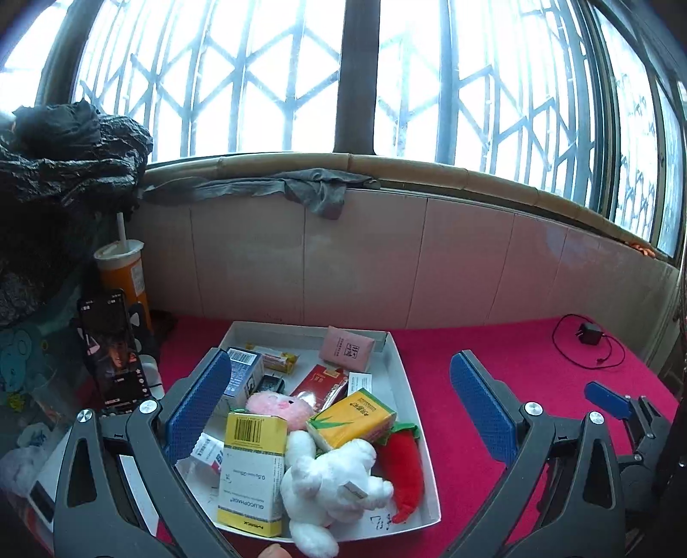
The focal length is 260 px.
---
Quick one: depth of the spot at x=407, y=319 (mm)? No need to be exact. 496
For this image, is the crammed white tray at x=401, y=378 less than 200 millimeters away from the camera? no
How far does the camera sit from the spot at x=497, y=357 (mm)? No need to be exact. 415
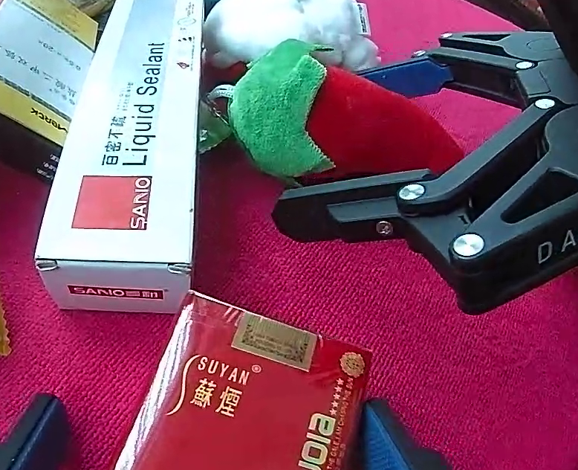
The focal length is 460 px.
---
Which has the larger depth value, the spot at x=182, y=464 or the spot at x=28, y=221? spot at x=28, y=221
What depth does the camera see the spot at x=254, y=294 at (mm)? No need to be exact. 149
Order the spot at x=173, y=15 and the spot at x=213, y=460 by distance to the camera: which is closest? spot at x=213, y=460
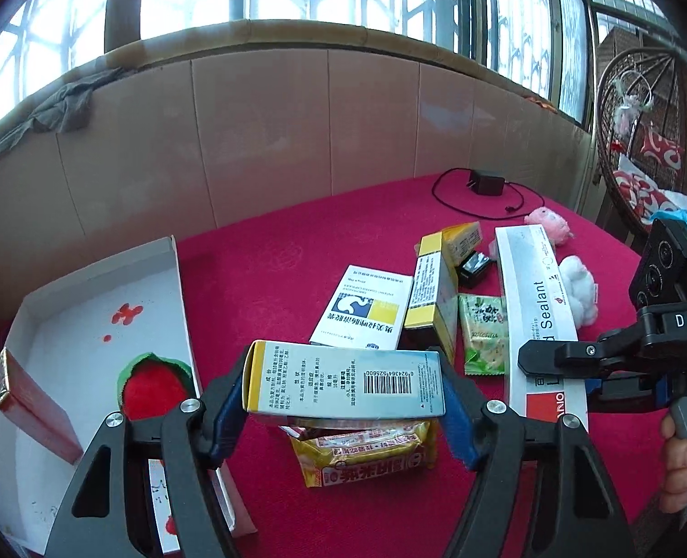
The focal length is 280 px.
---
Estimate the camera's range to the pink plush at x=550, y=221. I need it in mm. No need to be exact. 336
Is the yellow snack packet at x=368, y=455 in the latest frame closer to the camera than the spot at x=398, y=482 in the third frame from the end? yes
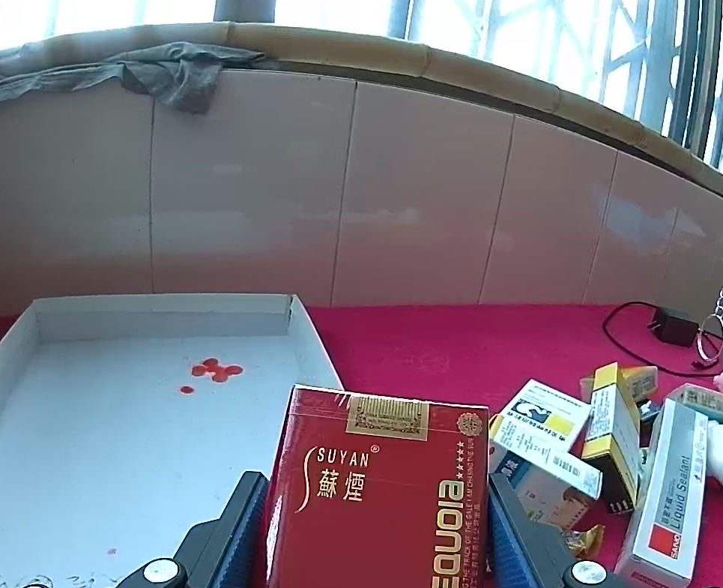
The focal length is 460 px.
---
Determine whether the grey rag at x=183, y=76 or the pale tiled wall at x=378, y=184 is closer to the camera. grey rag
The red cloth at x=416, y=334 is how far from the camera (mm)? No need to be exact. 478
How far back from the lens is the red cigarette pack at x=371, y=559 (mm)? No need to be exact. 86
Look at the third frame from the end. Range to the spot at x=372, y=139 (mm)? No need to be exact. 173
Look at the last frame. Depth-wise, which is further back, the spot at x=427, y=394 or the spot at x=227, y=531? spot at x=427, y=394
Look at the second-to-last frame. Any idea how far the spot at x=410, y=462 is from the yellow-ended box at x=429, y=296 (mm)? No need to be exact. 108
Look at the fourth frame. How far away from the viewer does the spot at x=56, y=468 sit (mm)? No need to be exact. 226
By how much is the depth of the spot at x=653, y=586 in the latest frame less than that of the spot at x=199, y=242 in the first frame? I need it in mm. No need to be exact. 223
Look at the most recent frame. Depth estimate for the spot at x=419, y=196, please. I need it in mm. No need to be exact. 513
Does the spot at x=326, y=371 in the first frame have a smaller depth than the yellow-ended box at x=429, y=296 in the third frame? no
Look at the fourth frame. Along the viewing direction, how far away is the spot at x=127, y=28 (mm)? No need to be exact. 367
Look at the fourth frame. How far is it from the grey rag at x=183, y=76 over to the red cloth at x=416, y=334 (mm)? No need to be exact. 348
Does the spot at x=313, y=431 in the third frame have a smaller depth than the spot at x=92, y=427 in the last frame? yes
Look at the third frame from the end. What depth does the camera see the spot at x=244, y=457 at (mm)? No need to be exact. 89
